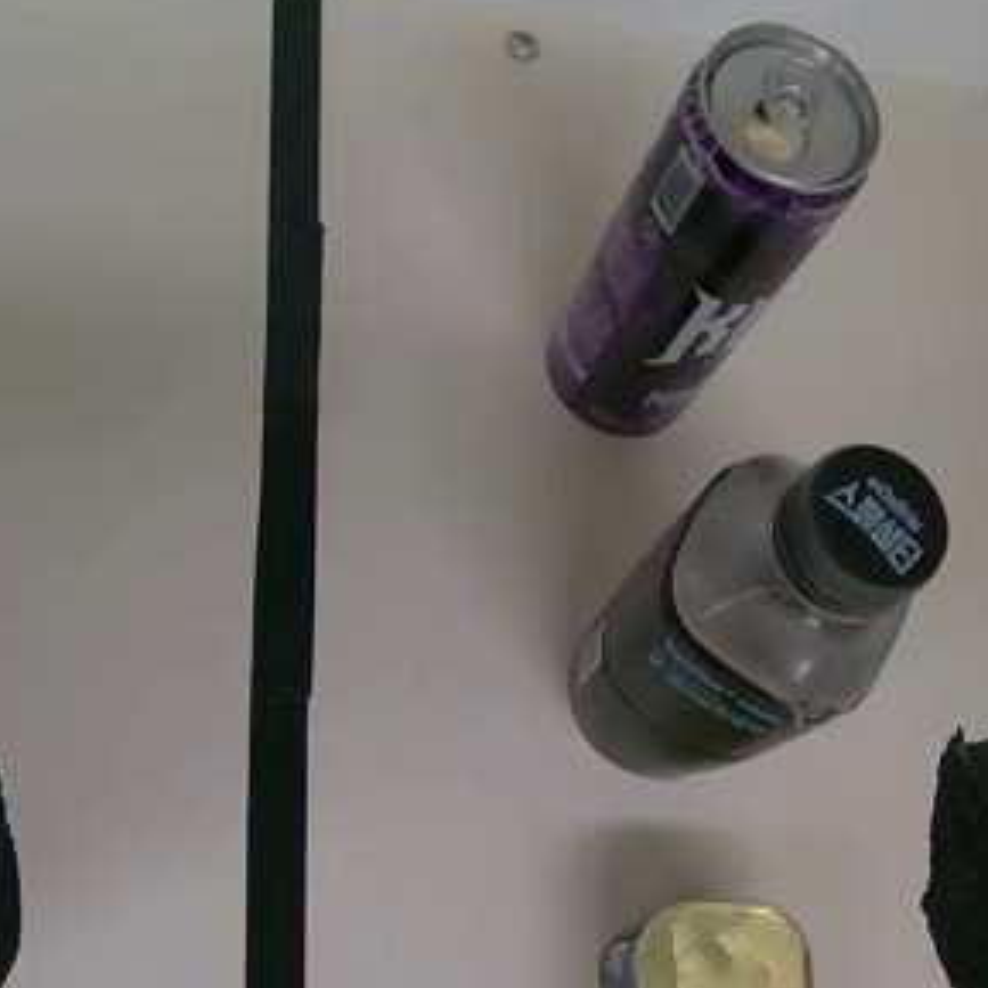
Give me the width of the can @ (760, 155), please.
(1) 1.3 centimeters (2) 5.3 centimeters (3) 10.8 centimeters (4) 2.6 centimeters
2
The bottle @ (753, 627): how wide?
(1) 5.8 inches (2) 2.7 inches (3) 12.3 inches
2
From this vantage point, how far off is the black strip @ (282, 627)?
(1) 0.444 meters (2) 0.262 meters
1
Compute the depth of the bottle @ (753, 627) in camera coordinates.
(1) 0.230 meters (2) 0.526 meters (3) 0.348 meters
3
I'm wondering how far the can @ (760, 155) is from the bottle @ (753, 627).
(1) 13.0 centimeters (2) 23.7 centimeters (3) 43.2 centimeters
1
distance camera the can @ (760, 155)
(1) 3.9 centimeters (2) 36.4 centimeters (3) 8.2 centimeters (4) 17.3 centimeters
2
